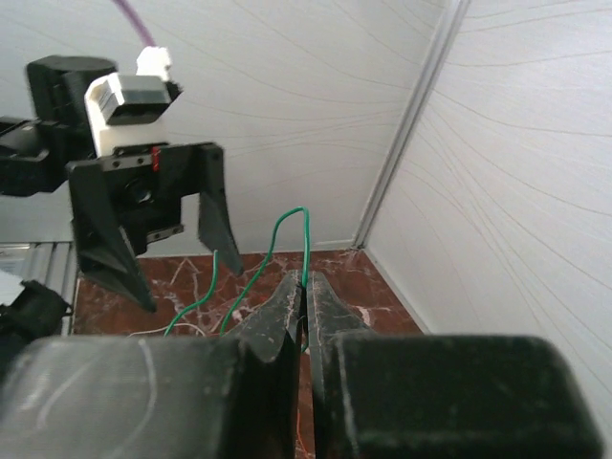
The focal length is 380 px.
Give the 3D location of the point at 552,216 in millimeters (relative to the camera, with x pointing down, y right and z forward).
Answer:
(-26, 400, 611)

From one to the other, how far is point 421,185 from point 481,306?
30.7 centimetres

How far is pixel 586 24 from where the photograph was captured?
0.555 metres

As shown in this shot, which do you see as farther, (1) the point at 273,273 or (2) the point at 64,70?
(1) the point at 273,273

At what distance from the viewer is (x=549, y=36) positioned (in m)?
0.607

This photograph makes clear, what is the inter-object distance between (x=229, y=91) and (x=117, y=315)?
18.67 inches

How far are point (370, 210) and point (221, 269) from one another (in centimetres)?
44.1

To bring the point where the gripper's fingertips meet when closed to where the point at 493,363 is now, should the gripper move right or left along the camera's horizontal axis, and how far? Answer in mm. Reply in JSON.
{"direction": "right", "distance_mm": 22}

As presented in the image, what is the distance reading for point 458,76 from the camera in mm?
784

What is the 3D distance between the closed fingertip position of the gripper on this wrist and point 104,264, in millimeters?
226

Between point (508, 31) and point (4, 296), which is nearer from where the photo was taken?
point (4, 296)

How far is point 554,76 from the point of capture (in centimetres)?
60.0

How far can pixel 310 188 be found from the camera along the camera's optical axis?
0.948 meters

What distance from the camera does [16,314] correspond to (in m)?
0.465

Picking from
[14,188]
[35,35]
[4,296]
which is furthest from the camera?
[35,35]

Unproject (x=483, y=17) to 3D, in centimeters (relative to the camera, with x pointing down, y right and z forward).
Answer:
(-41.9, 34.1, 72.5)

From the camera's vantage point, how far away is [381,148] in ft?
3.119

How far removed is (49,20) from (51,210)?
1.171 ft

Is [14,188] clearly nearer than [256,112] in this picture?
Yes

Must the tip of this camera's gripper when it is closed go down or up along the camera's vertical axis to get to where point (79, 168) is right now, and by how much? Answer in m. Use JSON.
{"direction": "up", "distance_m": 0.064}

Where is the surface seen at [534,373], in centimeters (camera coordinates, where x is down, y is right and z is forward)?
(1.2, 1.9, 3.2)

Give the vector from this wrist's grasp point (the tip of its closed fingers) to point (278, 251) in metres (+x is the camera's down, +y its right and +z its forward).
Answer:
(0.032, -0.071, 0.814)

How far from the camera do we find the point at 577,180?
57.4 cm

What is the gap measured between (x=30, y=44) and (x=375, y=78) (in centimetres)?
63.6

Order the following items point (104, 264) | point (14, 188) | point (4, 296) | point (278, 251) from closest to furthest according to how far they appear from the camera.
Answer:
point (104, 264) < point (14, 188) < point (4, 296) < point (278, 251)

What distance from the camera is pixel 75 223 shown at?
0.291m

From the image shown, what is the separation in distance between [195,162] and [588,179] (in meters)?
0.567
